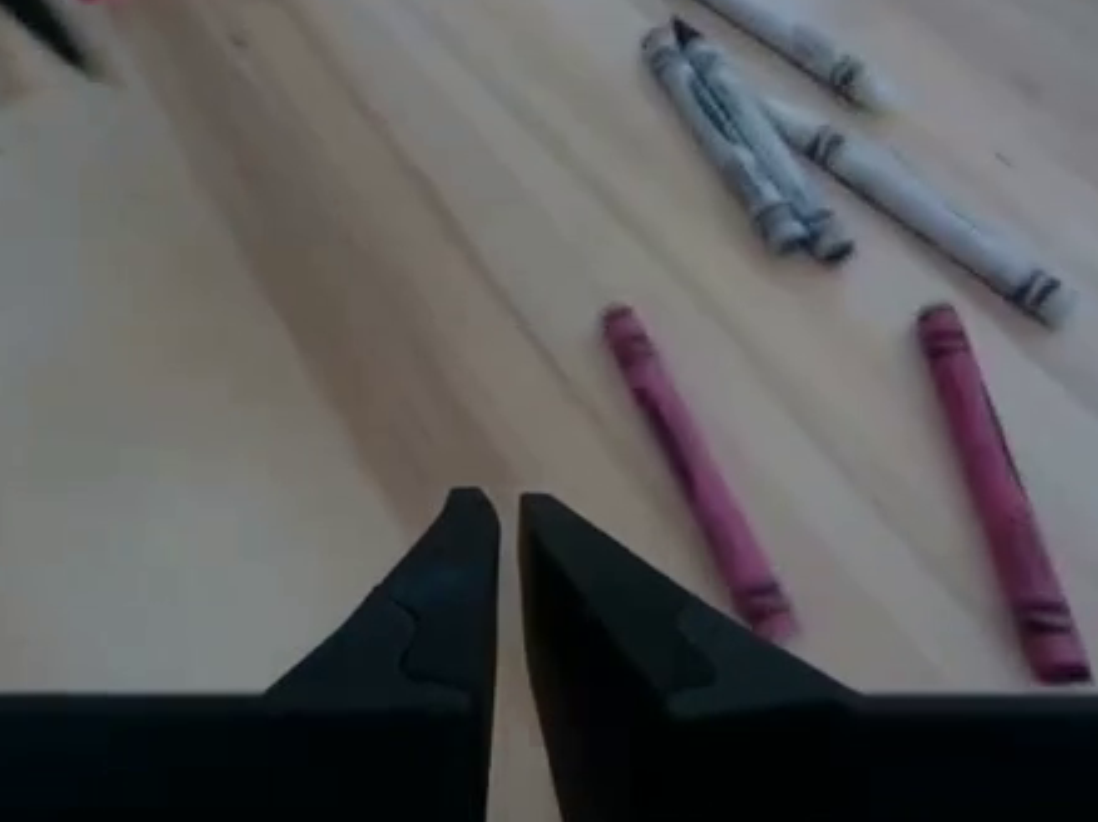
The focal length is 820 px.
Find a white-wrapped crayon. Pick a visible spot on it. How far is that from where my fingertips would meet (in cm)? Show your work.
Where the fingertips would meet: at (517, 521), depth ≈ 10.9 cm
White-wrapped crayon: at (848, 154), depth ≈ 20.7 cm
Ahead = object depth - fingertip depth = 20.7 - 10.9 = 9.8 cm
Right of the fingertips ≈ 9.4 cm
Down from the fingertips ≈ -7.6 cm
Total distance = √(ahead² + right² + down²) = √(9.8² + 9.4² + (-7.6)²) = 15.6 cm
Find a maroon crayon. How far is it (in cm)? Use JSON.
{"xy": [760, 600], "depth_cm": 16.1}
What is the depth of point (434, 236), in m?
0.212
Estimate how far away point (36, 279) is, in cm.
21.4
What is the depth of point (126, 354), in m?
0.201
